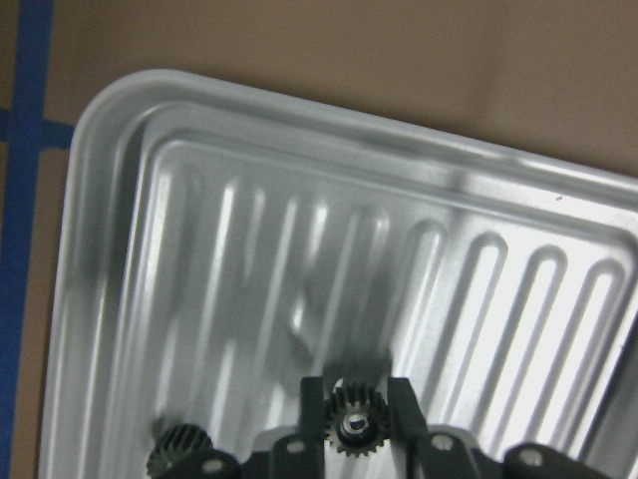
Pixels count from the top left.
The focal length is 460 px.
Q: Is the separation between the bearing gear near (351, 433) and the camera under 6 centimeters?
A: no
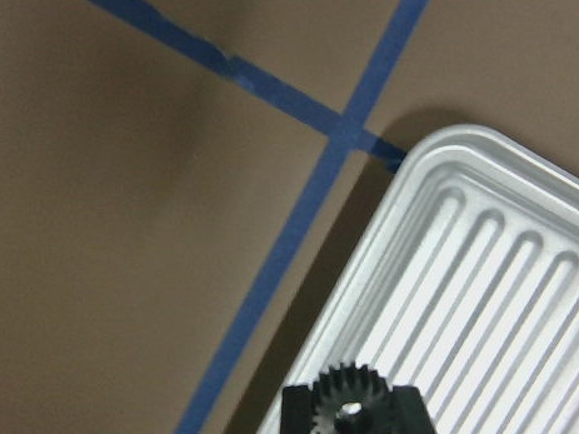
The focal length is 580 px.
Q: Is the separation between the ribbed metal tray near (529, 327) and the camera under 40 centimeters?
A: yes
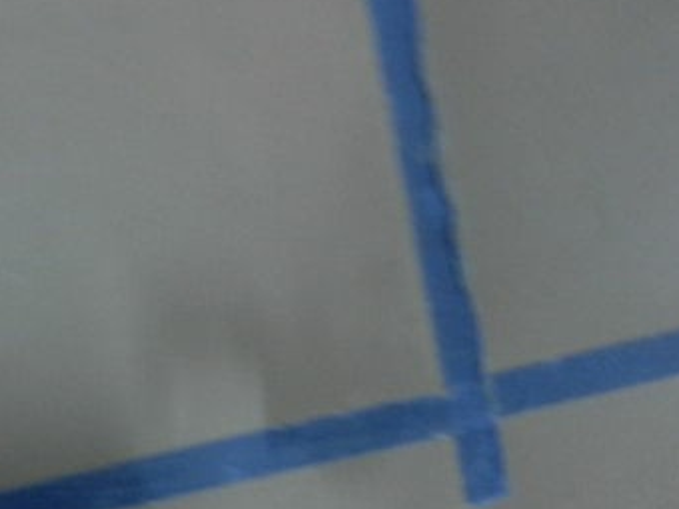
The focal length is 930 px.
Q: Is the separation between the point at (428, 404) and the camera under 10 centimeters?
A: no
